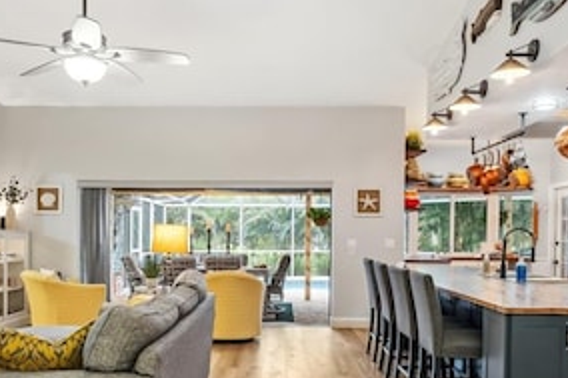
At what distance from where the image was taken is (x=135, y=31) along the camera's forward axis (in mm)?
5893

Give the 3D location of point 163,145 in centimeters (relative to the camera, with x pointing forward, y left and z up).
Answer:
(797, 161, 56)

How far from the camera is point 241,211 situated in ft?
44.4

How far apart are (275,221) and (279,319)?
5.10m

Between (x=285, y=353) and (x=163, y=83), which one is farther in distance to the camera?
(x=163, y=83)

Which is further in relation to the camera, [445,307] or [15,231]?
[15,231]

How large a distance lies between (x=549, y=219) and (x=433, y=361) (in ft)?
20.1

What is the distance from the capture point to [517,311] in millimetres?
2981

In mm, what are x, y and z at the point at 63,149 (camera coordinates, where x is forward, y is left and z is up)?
(7963, 2942, 510)

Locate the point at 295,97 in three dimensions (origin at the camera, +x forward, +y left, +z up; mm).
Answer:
(7695, -126, 1125)

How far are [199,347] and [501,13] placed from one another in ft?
10.2

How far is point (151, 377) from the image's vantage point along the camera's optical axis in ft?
8.28

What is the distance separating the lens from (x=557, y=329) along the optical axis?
3.01 metres

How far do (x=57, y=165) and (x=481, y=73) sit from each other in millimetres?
5554

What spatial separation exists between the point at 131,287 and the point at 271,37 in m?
5.45

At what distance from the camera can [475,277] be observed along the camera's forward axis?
5.09m

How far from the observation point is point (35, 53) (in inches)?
261

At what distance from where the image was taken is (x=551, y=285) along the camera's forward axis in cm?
451

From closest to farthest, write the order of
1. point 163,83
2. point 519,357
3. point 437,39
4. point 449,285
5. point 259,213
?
point 519,357 < point 449,285 < point 437,39 < point 163,83 < point 259,213

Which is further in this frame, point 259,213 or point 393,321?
point 259,213

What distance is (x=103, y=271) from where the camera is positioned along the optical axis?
8.61 metres

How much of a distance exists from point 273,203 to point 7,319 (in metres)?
6.90

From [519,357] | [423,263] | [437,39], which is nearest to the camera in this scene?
[519,357]
